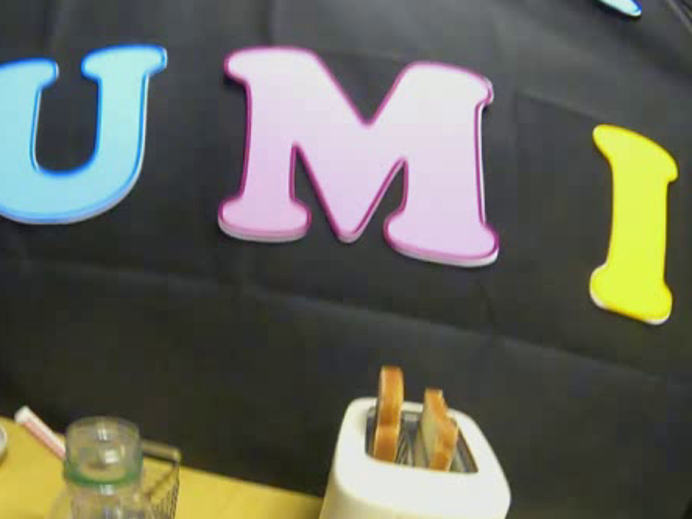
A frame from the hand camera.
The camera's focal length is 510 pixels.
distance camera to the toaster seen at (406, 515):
255mm
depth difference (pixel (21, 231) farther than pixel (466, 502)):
348mm
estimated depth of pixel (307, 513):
496mm
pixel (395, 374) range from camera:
361mm
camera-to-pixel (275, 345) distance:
590mm
